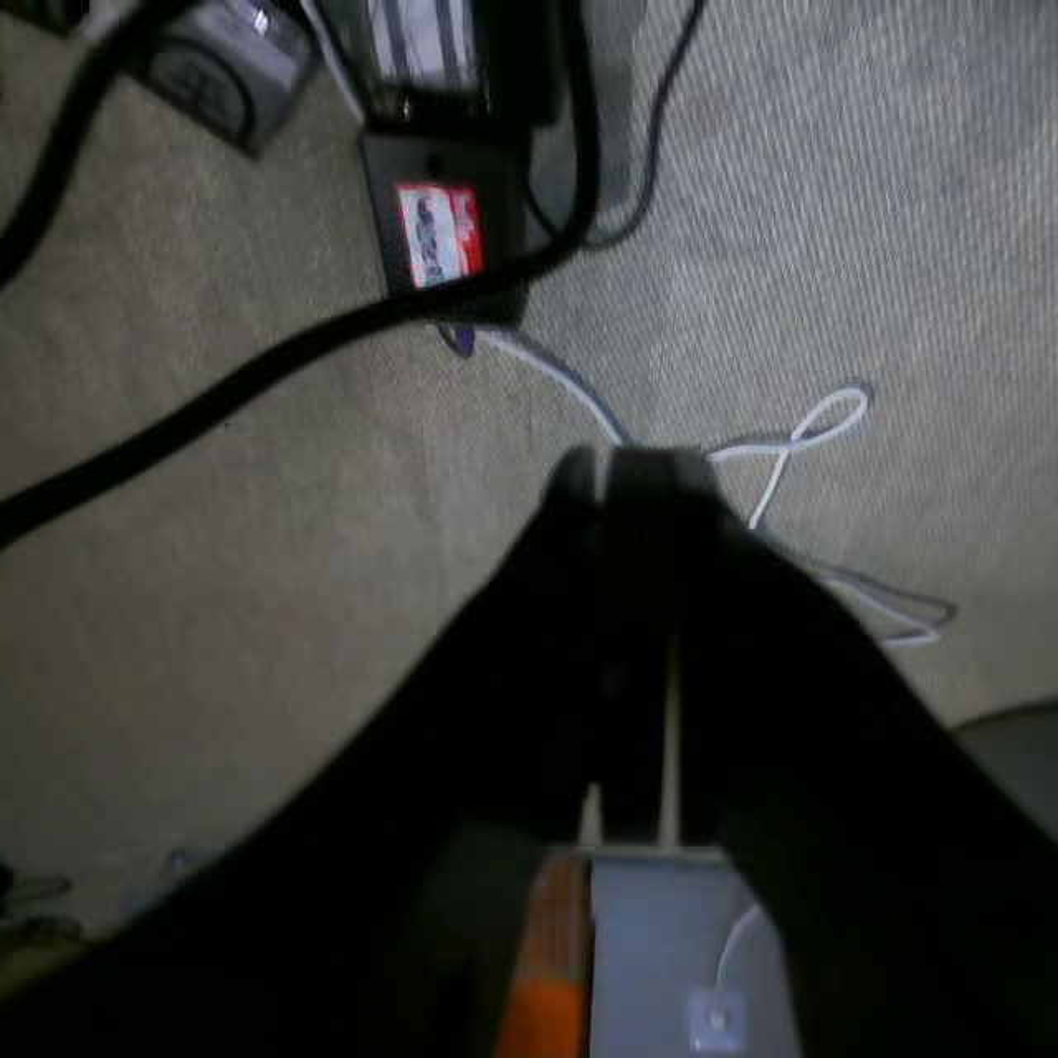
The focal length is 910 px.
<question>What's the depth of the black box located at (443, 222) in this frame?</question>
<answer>0.584 metres</answer>
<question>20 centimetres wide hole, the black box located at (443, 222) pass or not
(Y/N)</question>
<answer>Y</answer>
